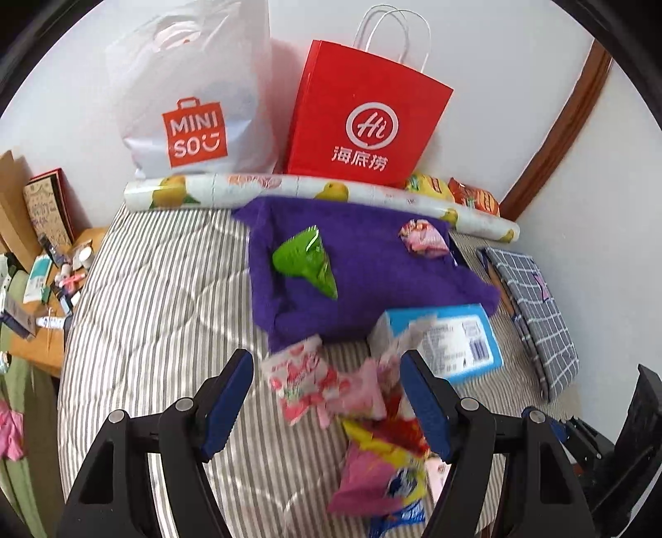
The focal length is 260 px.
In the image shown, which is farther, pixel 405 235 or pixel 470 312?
pixel 405 235

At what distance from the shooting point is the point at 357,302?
31.2 cm

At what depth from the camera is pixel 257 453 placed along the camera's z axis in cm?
18.6

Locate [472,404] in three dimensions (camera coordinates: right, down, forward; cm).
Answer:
(5.0, 4.0, 7.0)

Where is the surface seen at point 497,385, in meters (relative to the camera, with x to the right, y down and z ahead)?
(0.251, 0.143, 0.291)

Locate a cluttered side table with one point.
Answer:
(46, 290)

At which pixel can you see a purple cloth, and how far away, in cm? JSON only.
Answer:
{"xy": [364, 265], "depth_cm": 35.4}

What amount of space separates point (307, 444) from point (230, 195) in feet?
1.063

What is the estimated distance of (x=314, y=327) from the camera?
0.794 feet

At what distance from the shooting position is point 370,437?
0.596 ft

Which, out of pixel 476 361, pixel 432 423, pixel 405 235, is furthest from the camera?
pixel 405 235

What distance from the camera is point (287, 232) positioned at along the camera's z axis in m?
0.352

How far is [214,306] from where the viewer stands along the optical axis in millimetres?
265

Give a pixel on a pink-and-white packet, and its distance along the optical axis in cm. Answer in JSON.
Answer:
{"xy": [298, 377], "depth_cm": 22.7}

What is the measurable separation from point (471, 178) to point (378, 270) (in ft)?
1.558

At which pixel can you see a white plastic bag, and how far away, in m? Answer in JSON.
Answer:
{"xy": [195, 95], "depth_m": 0.218}

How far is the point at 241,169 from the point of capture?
0.336m

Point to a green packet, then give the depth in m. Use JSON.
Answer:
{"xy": [306, 261], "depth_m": 0.276}

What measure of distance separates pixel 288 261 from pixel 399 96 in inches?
11.74

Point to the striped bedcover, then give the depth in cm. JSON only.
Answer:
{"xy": [157, 290], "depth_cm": 25.4}

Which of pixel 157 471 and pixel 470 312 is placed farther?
pixel 470 312

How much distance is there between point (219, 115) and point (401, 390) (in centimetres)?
37.9

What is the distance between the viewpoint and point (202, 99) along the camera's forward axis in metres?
0.226
